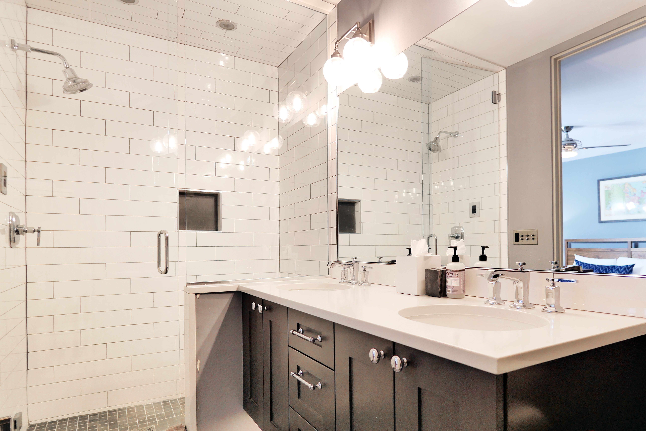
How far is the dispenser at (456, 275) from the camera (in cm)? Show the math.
Opposite edges: (455, 246), (455, 298)
True size ~ 19.4 cm
Apparent size = 298 - 246 = 52 px
Focal length ~ 320 px
Distance = focal length * true size / apparent size = 320 * 19.4 / 52 = 119.4 cm
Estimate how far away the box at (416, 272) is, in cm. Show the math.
Opposite edges: (395, 267), (440, 267)
True size ~ 18.2 cm
Apparent size = 440 - 395 = 45 px
Distance = focal length * true size / apparent size = 320 * 18.2 / 45 = 129.4 cm
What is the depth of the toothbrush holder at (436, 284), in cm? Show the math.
Opposite edges: (436, 268), (436, 297)
True size ~ 11.2 cm
Apparent size = 297 - 268 = 29 px
Distance = focal length * true size / apparent size = 320 * 11.2 / 29 = 123.6 cm
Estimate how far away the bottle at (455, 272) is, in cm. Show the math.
Opposite edges: (455, 246), (455, 298)
True size ~ 19.4 cm
Apparent size = 298 - 246 = 52 px
Distance = focal length * true size / apparent size = 320 * 19.4 / 52 = 119.4 cm
